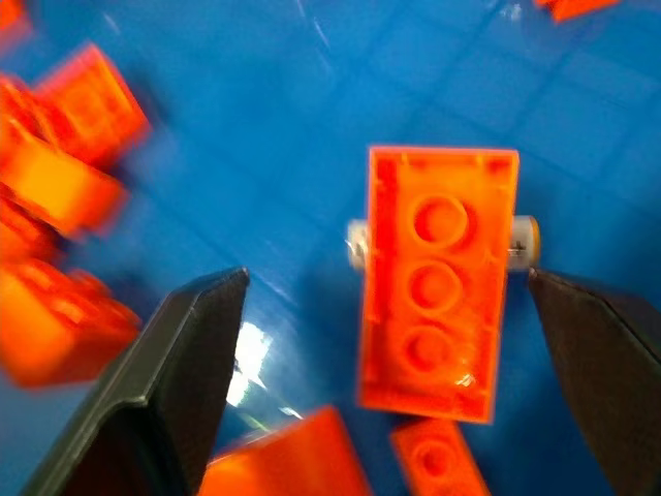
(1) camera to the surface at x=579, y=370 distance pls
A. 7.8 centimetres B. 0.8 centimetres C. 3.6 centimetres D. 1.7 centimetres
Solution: A
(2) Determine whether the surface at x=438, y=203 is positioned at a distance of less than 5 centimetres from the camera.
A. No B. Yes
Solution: A
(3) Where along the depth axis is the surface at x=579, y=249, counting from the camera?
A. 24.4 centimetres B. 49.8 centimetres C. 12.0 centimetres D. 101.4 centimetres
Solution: C
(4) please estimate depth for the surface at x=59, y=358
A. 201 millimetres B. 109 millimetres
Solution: B
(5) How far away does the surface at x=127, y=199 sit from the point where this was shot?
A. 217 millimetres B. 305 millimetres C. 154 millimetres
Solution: C
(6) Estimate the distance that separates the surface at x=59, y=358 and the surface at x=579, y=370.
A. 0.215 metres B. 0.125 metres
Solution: B
